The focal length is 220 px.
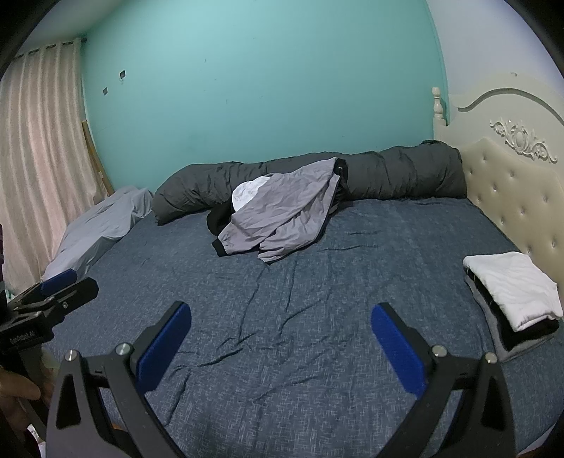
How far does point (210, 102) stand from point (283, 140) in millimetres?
557

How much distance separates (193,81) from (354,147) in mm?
1140

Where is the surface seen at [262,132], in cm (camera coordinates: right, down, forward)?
(-12.2, -67.7, 122.4)

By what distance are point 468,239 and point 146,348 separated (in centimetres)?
90.5

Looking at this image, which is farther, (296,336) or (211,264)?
(211,264)

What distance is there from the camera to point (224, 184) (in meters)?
1.10

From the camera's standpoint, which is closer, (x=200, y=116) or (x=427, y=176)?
(x=427, y=176)

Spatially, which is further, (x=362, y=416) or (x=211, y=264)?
(x=211, y=264)

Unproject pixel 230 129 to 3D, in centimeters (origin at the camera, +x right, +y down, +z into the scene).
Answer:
(-33.1, -72.0, 124.1)

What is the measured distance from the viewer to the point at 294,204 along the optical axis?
852mm

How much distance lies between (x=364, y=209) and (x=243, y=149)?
866 millimetres

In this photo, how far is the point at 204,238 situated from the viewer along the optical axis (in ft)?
3.06

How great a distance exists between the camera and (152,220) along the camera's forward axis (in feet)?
3.98

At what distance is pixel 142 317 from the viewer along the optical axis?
1.883 feet

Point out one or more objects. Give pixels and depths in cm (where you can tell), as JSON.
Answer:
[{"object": "light grey pillow", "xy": [102, 226], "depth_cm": 108.2}, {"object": "curtain", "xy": [38, 159]}, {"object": "rolled dark grey duvet", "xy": [405, 169], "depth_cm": 85.0}, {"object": "white garment", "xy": [248, 192], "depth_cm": 93.5}, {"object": "white shirt", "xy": [511, 285]}, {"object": "grey jacket", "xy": [289, 215], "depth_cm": 82.4}]

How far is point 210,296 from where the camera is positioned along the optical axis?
63.6cm

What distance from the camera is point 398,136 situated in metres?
1.07

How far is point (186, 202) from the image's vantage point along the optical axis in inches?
43.37
